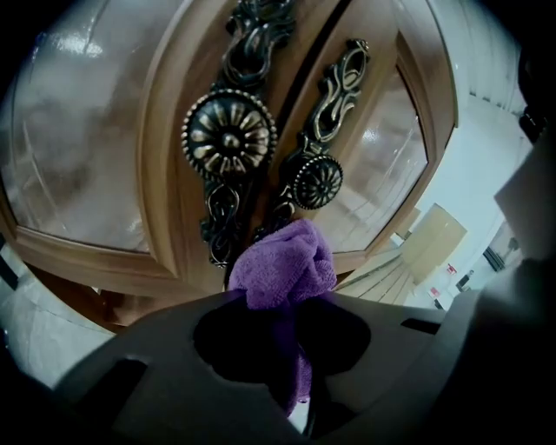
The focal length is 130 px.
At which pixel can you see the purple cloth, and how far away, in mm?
[287,272], 74 mm

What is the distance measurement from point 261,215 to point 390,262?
1.590 metres

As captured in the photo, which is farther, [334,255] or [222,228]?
[334,255]

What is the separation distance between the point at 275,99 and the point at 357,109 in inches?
1.67

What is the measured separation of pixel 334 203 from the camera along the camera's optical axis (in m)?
0.098

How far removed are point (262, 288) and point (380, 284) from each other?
1.056 m

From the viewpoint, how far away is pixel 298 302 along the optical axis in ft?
0.255

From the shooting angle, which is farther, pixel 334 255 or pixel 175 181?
pixel 334 255

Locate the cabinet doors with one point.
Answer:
(131, 235)

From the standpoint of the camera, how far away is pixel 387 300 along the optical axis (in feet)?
2.004

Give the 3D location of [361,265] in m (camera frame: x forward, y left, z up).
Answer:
(0.236, -0.174, -0.094)

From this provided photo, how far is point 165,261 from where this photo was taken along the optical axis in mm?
67

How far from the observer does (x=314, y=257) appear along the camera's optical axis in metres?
0.092

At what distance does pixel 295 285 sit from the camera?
0.077 metres

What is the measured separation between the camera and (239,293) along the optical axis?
0.254ft

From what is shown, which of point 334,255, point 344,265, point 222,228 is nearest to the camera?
point 222,228

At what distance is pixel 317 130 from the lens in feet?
0.155

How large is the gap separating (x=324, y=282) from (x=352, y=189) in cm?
7.2

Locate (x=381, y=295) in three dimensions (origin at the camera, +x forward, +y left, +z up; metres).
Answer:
(0.629, -0.658, -0.481)
